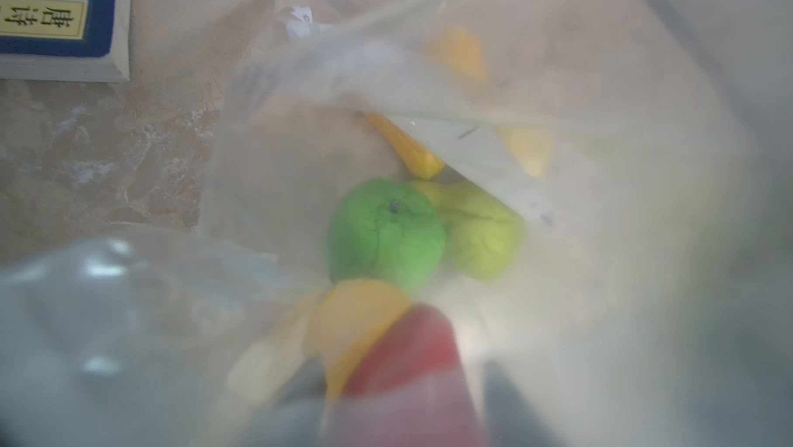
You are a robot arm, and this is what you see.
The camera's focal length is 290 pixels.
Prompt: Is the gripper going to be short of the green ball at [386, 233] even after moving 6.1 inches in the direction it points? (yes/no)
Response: No.

